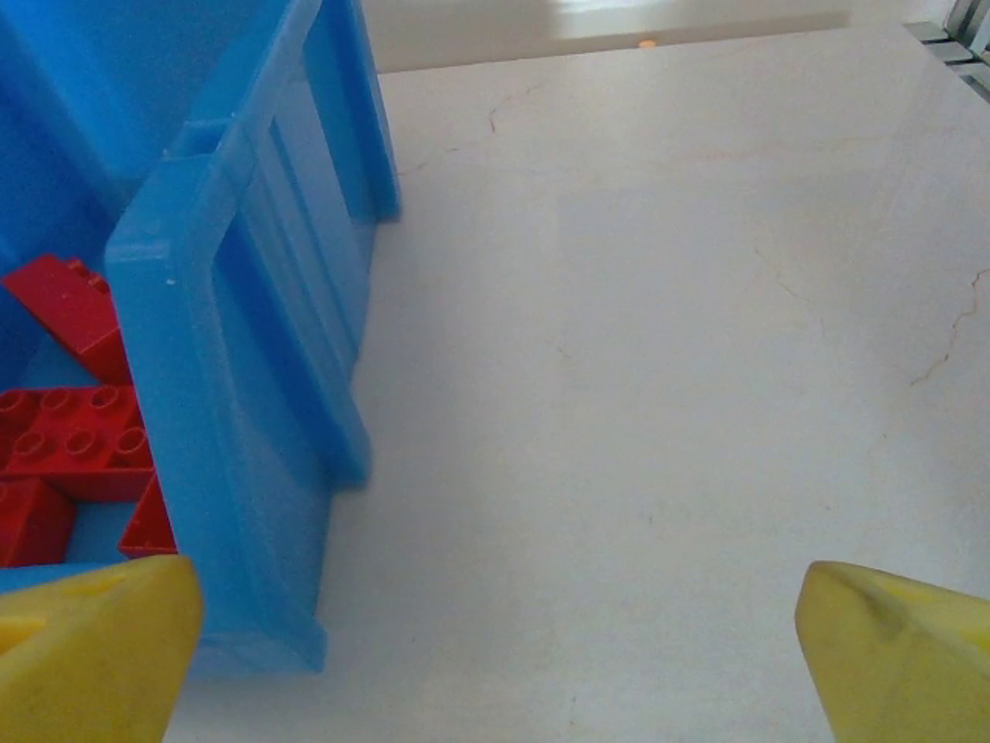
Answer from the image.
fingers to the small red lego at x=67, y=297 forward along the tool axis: 13 centimeters.
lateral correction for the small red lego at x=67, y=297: Left.
